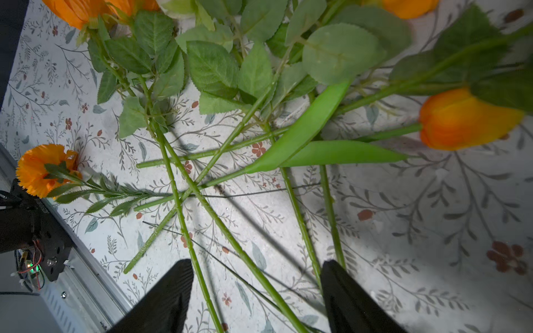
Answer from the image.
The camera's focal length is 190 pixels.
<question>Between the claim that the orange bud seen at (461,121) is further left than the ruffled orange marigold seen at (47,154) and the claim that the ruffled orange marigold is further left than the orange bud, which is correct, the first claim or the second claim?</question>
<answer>the second claim</answer>
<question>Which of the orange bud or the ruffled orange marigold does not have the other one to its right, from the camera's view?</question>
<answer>the orange bud</answer>
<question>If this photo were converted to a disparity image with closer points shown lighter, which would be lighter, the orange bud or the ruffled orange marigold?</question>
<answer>the orange bud</answer>
